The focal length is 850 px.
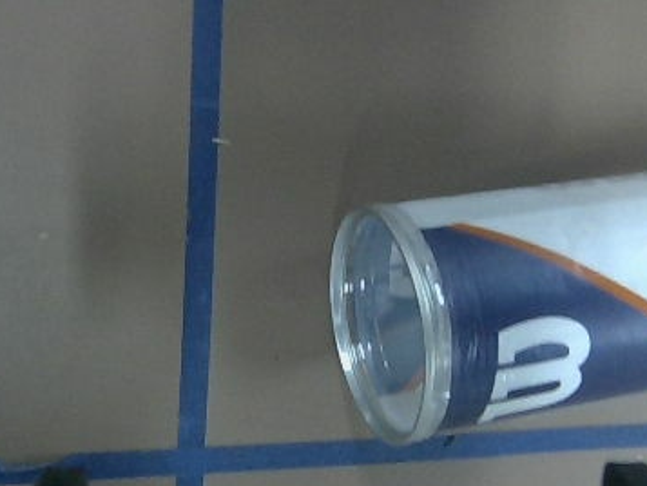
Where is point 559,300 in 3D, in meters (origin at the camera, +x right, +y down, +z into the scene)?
(0.067, 0.016, 0.246)

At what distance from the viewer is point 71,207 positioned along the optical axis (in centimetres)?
27.3

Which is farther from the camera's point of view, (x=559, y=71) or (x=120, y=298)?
(x=559, y=71)

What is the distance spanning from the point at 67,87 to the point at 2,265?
0.199ft

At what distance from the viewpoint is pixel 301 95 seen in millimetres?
292

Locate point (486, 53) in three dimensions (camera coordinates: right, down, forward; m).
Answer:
(0.058, -0.068, 0.312)

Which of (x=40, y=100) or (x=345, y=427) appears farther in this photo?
(x=345, y=427)

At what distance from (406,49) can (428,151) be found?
0.120 feet

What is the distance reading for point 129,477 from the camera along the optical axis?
290mm

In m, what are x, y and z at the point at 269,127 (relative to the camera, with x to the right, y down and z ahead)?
(-0.019, -0.039, 0.290)

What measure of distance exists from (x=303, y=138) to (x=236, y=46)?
0.038 metres

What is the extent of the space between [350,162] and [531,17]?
8.6 centimetres

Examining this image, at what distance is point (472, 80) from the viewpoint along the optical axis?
311 millimetres

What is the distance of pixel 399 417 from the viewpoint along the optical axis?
265mm

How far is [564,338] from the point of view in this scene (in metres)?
0.246

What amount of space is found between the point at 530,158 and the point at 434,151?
1.54 inches

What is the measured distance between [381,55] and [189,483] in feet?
0.542

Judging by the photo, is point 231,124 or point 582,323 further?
point 231,124

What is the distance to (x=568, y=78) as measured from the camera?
1.061 ft

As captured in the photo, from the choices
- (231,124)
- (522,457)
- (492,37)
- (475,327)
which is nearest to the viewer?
(475,327)

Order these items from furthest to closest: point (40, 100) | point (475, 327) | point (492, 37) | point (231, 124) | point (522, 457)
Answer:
1. point (522, 457)
2. point (492, 37)
3. point (231, 124)
4. point (40, 100)
5. point (475, 327)

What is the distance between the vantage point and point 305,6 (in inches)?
11.37

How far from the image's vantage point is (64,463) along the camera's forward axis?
0.282m
